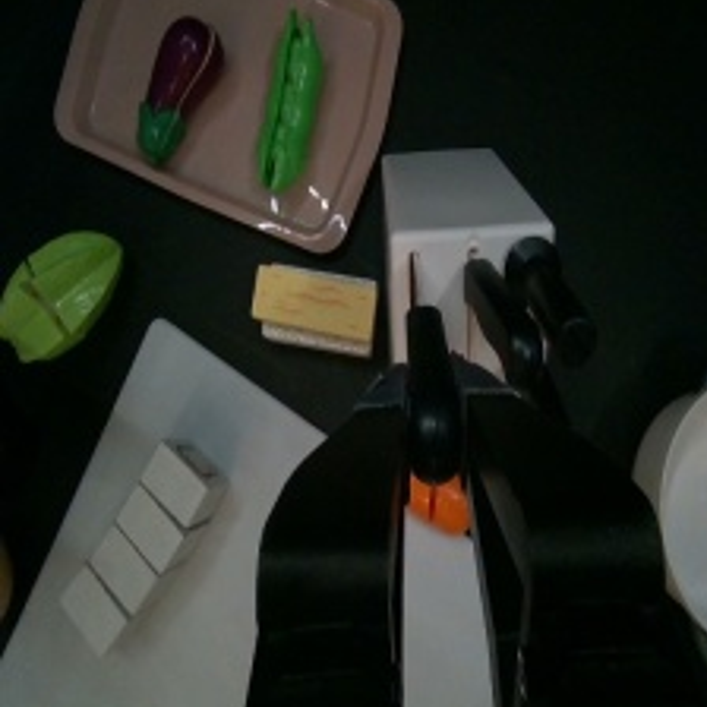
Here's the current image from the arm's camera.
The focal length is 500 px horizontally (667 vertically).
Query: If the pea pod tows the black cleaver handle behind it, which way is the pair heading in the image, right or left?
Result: left
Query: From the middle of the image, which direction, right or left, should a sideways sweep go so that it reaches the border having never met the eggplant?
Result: right
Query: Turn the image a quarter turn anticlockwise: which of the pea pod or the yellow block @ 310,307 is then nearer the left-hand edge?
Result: the pea pod
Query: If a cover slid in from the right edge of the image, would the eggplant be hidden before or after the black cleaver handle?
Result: after
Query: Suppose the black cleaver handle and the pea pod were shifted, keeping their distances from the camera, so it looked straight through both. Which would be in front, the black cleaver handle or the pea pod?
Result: the black cleaver handle
